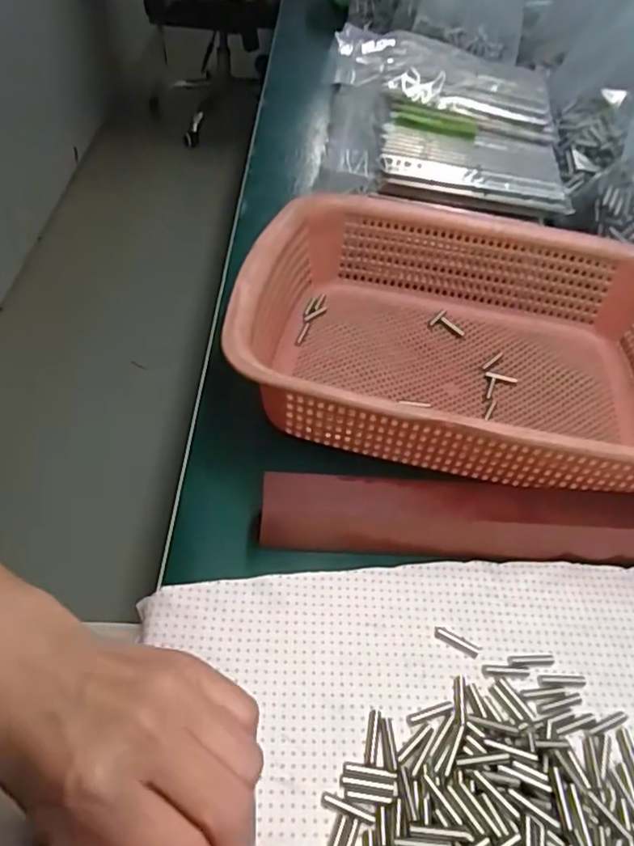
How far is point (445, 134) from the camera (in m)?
0.483
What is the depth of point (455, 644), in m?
0.309
